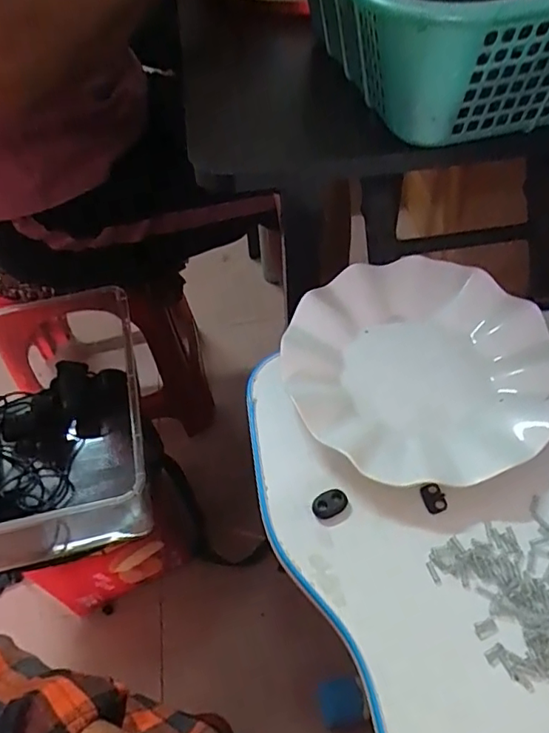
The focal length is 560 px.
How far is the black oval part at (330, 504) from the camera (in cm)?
33.3
